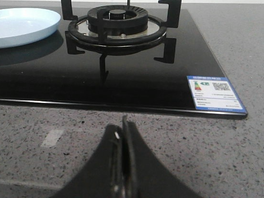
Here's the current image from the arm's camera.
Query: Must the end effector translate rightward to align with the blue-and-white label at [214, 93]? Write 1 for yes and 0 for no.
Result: 1
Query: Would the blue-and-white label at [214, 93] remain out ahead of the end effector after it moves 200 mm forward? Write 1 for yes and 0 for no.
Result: 0
